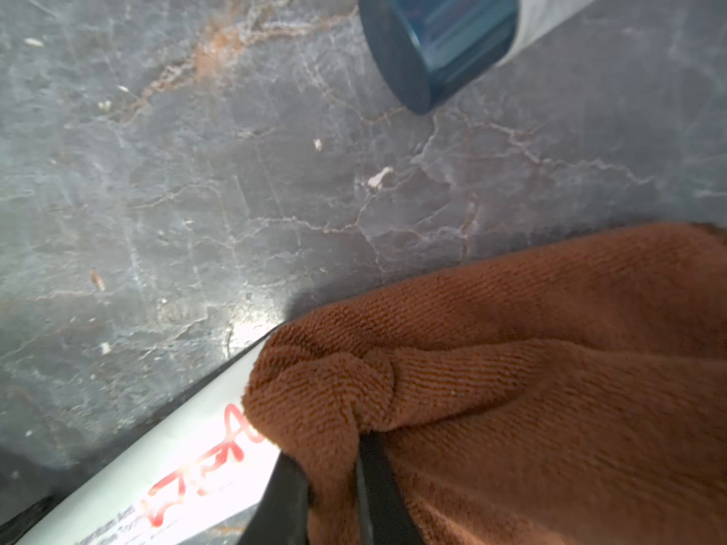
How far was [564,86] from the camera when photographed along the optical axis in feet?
0.282

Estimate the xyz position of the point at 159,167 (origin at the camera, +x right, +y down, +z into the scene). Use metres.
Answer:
(-0.063, -0.030, 0.087)

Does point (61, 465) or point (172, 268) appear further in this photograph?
point (61, 465)

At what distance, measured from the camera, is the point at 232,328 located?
0.336ft

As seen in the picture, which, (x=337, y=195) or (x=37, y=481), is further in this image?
(x=37, y=481)

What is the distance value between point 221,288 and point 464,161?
0.084m

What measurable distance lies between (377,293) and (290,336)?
0.094 feet

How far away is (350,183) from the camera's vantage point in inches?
3.57

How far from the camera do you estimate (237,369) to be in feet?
0.343

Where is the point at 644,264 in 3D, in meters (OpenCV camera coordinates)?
(0.076, -0.002, 0.094)

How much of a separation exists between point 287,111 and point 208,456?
10.8 centimetres

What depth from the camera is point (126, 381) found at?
10.7 centimetres

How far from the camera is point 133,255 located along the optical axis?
9.4cm

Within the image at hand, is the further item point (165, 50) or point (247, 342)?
point (247, 342)

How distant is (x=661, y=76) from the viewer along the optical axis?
0.086 metres

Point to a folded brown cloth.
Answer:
(560, 377)

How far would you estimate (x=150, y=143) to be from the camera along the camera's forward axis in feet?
0.279

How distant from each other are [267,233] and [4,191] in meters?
0.089
